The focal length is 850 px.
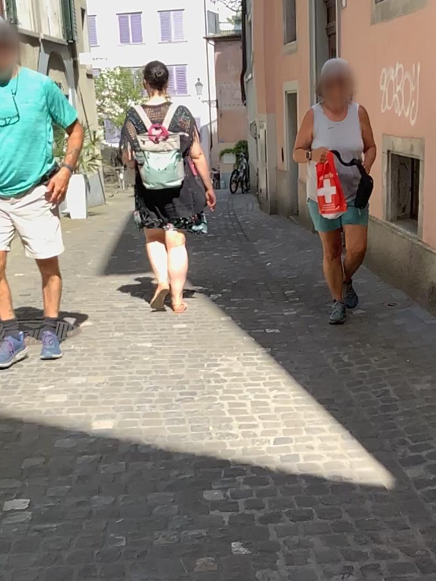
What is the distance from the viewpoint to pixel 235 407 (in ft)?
13.2

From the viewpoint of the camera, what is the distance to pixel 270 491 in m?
3.11

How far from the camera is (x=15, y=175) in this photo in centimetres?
468

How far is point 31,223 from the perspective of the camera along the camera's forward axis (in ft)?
16.2

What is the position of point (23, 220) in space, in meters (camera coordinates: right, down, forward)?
(-1.09, -0.39, 4.90)

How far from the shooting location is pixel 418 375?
4285 millimetres

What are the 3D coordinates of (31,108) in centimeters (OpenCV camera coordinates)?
(-99, -96, 470)

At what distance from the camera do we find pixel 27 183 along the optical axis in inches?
188

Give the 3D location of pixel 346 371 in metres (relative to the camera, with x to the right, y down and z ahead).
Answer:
(0.68, 0.43, 4.46)

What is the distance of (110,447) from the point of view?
140 inches

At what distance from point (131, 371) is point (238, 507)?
1.72 meters

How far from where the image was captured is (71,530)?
2.82m

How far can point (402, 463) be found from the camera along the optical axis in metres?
3.32

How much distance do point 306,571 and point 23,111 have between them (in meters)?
3.05
